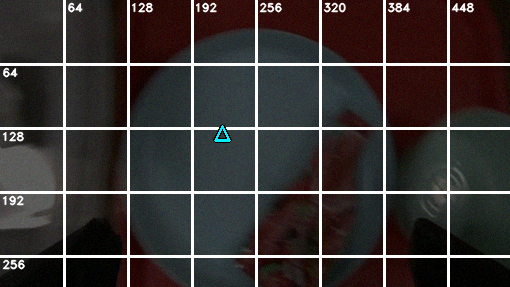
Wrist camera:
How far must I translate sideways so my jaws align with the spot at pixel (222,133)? left by 0.031 meters
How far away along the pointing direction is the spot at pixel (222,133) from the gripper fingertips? about 0.153 meters
